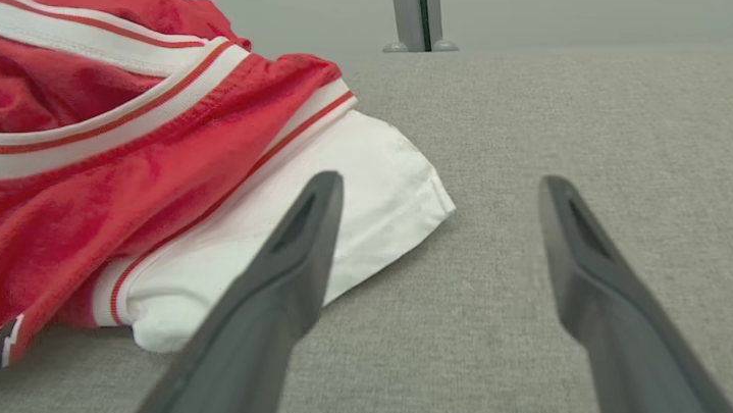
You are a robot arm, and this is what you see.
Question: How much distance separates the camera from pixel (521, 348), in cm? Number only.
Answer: 18.2

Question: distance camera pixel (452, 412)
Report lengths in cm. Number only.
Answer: 17.2

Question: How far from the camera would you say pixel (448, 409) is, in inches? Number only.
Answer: 6.8

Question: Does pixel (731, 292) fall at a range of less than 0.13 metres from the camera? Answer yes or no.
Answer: No.

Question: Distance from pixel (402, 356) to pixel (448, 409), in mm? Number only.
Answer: 26

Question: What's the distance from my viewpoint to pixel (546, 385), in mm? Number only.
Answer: 171

